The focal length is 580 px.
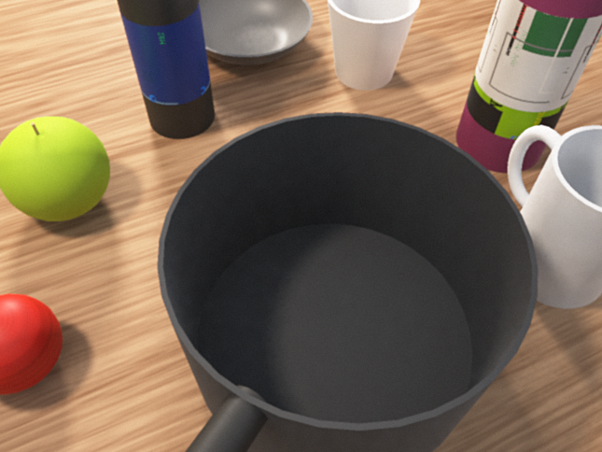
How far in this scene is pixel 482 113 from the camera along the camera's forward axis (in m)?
0.461

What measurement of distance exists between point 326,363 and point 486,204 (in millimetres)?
146

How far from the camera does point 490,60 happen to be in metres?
0.430

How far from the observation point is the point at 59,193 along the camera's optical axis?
40.9 centimetres

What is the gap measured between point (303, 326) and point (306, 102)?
0.771ft

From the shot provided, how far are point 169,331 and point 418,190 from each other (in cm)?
19.7

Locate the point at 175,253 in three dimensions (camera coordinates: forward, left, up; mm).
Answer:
(327, 72, -16)

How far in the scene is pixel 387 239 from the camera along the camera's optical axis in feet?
1.457

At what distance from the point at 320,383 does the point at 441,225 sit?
135mm

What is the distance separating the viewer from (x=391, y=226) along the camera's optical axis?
436 mm

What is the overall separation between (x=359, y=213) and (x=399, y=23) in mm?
174

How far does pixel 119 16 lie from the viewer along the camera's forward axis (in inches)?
24.41

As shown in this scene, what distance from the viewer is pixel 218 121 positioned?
52.5 centimetres

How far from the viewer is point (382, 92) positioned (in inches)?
21.71

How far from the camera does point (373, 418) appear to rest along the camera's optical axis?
0.362m

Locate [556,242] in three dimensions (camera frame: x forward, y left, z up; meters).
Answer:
(0.370, -0.165, -0.011)

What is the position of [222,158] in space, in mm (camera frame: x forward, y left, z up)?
(349, 48, 41)
